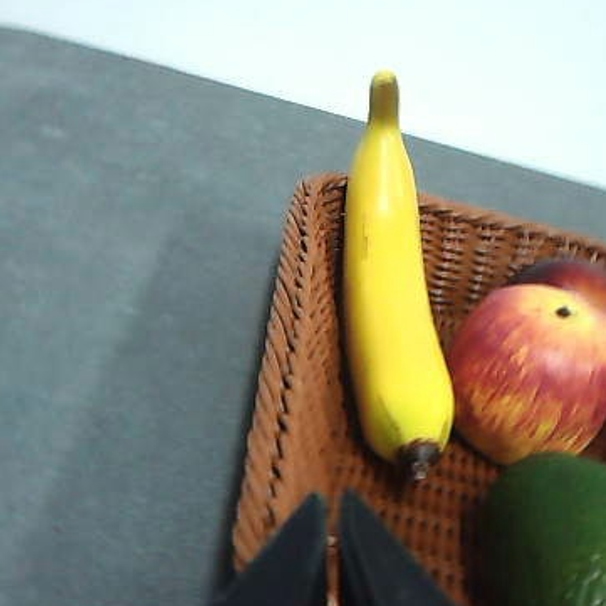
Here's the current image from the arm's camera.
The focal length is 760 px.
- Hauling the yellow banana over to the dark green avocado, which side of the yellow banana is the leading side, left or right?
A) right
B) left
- A
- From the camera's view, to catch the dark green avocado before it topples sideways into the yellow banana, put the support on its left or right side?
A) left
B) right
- A
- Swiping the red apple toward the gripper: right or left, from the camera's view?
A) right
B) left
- B
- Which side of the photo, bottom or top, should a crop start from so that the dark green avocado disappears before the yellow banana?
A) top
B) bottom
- B
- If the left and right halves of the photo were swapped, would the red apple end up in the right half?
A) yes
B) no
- B
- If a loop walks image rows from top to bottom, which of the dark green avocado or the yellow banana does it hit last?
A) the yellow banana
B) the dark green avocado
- B
